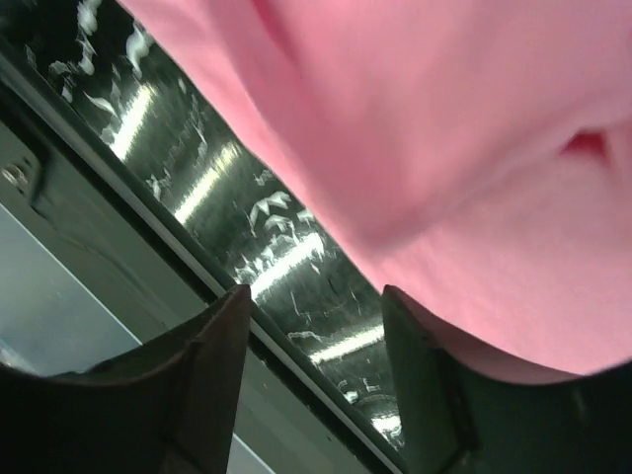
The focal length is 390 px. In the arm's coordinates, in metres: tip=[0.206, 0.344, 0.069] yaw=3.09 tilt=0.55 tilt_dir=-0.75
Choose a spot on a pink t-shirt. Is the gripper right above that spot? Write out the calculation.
Pink t-shirt: at (474, 148)
Going straight down, the gripper lands at: (364, 229)
Error right in the picture ≈ 0.044 m
Error up in the picture ≈ 0.046 m
Picture right, in the arm's axes = (cos(yaw), sin(yaw)) = (cos(3.09), sin(3.09)) = (-0.999, 0.052)
Picture up, in the arm's axes = (-sin(yaw), cos(yaw)) = (-0.052, -0.999)
Move = error right × picture right + error up × picture up = 0.044 × (-0.999, 0.052) + 0.046 × (-0.052, -0.999) = (-0.046, -0.044) m
New position = tip + move = (0.206, 0.344) + (-0.046, -0.044) = (0.160, 0.300) m
Length of the move = √((-0.046)² + (-0.044)²) = 0.064 m
Lined up (within 0.02 m)? 0.064 ≥ 0.02, so no
